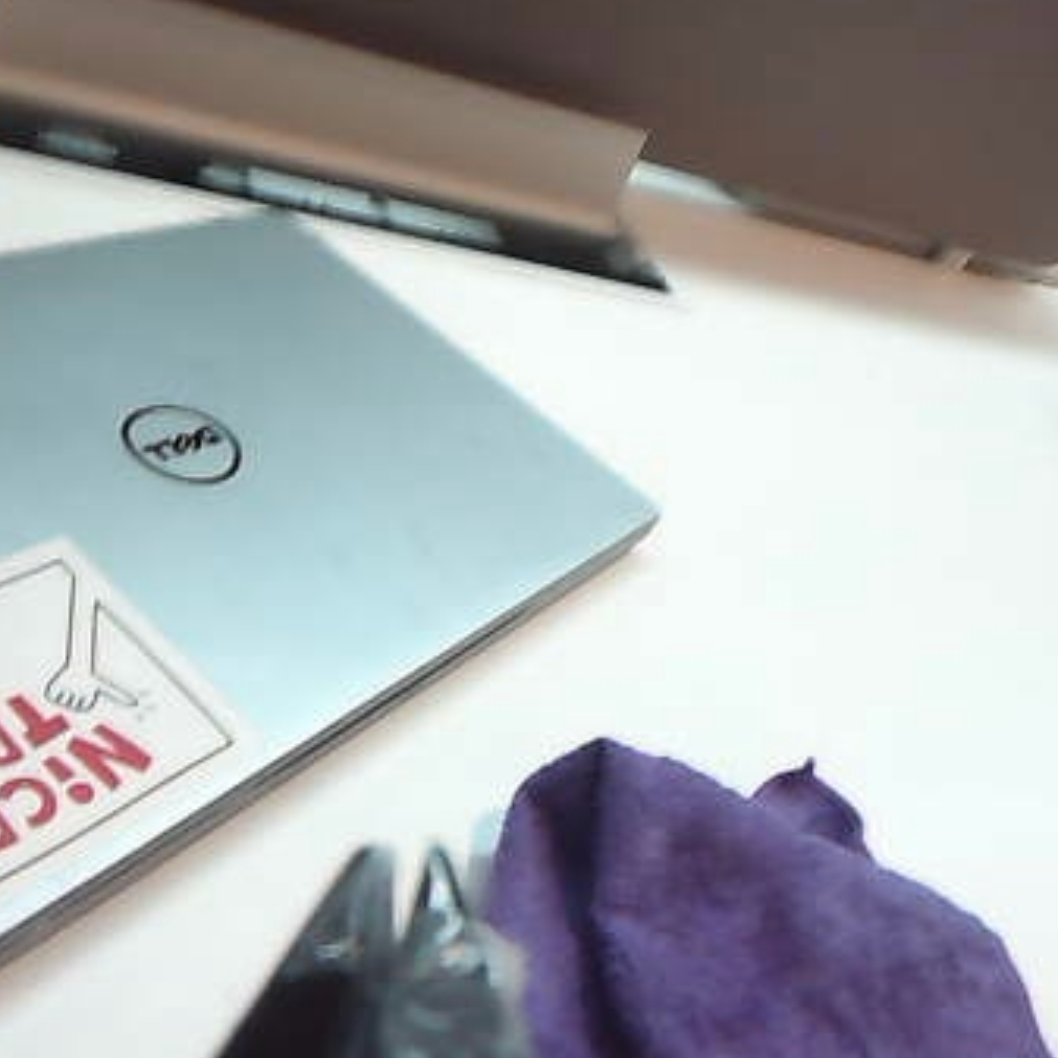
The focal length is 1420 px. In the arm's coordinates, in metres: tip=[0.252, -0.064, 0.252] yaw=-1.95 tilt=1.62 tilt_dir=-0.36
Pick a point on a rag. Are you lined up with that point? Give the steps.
Rag: pixel (755, 927)
Where the gripper would land if lowered straight down: below the image
Error right in the image ≈ 0.155 m
Error up in the image ≈ 0.218 m
Image right, in the arm's axes = (cos(yaw), sin(yaw)) = (cos(-1.95), sin(-1.95)) = (-0.370, -0.929)
Image up, in the arm's axes = (-sin(yaw), cos(yaw)) = (0.929, -0.370)
Move = error right × image right + error up × image up = 0.155 × (-0.370, -0.929) + 0.218 × (0.929, -0.370) = (0.145, -0.225) m
Target = tip + move = (0.252, -0.064) + (0.145, -0.225) = (0.397, -0.289) m
Length of the move = √(0.145² + (-0.225)²) = 0.268 m
Lined up (within 0.02 m)? 0.268 ≥ 0.02, so no
